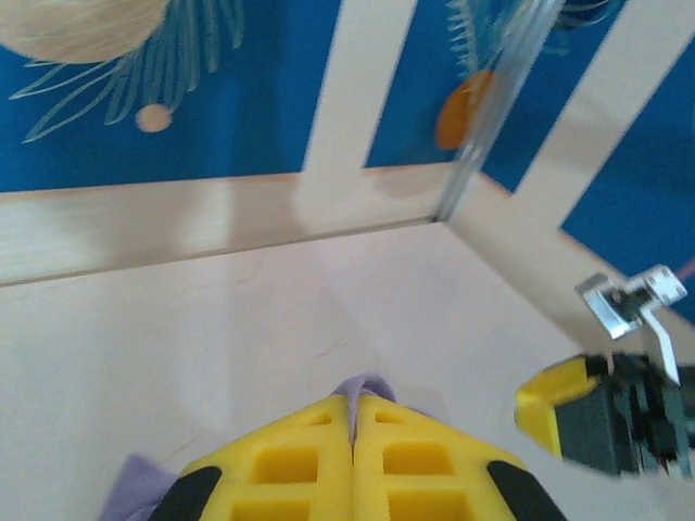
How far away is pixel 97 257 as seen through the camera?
576 mm

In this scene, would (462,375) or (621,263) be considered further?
(621,263)

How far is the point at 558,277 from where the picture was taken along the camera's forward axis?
2.625 feet

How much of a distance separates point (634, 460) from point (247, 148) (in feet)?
1.79

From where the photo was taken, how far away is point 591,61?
70.0cm

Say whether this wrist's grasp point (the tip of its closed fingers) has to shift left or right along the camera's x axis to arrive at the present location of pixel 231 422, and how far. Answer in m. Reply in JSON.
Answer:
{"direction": "left", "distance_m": 0.129}

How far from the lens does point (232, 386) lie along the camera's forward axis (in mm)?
501

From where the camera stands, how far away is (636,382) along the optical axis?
0.27 meters

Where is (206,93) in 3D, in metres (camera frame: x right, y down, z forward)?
(-0.173, -0.203, 0.519)

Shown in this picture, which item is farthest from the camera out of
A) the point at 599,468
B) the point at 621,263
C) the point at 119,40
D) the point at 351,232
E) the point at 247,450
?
the point at 351,232

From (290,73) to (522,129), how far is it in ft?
1.58

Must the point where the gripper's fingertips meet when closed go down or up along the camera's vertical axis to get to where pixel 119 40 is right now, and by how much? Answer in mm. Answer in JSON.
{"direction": "up", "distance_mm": 261}

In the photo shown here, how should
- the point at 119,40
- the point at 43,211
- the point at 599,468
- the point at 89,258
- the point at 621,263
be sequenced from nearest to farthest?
1. the point at 599,468
2. the point at 119,40
3. the point at 43,211
4. the point at 89,258
5. the point at 621,263

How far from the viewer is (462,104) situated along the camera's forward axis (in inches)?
31.48

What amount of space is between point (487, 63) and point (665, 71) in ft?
0.89

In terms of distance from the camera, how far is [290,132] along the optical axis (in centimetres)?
62.5

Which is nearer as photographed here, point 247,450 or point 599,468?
point 247,450

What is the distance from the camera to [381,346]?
0.61m

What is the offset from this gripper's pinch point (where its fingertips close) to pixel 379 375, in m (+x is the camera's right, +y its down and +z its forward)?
(0.041, 0.120, 0.481)

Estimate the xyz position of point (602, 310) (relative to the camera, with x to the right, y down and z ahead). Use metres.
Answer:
(0.176, 0.035, 0.294)

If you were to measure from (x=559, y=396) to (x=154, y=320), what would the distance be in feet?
1.52

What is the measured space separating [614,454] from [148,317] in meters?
0.51

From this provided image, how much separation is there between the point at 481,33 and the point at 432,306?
466 millimetres

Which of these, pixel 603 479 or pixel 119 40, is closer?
pixel 119 40

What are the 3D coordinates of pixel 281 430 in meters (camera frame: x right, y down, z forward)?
(-0.012, 0.030, 0.075)

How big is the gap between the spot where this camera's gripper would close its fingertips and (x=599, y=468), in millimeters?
260

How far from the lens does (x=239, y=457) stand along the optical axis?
67mm
